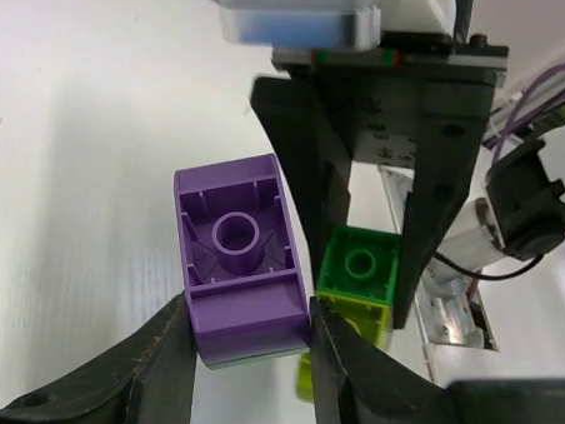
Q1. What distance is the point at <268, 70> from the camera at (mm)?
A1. The camera sees the point at <268, 70> at a depth of 520 mm.

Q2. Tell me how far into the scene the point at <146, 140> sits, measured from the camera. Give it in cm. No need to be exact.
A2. The distance from the camera to the point at <146, 140> is 37 cm.

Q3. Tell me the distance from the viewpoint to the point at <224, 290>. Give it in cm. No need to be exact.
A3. The distance between the lens and the point at <224, 290> is 13 cm.

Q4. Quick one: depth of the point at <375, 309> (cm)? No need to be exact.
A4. Along the camera's viewing axis, the point at <375, 309> is 21 cm out.

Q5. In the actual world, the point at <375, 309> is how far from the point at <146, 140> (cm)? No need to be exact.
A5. A string stretched from the point at <375, 309> to the point at <146, 140> would measure 23 cm.

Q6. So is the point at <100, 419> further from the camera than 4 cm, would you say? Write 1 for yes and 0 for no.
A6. 1

